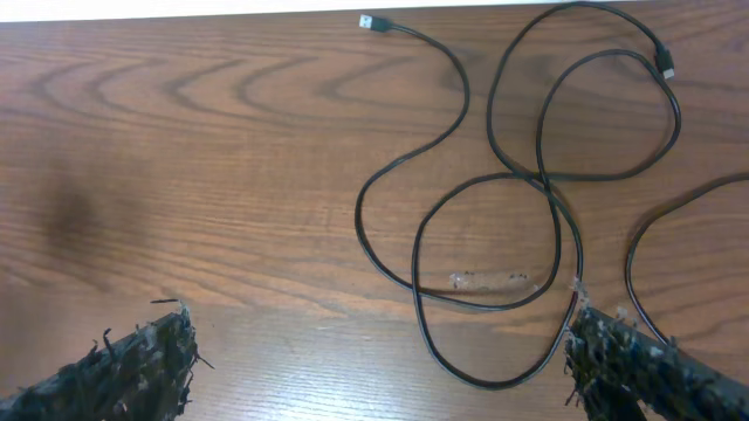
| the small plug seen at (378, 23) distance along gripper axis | 40 cm. |
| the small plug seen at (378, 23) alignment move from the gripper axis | Right: 1 cm; up: 8 cm. |
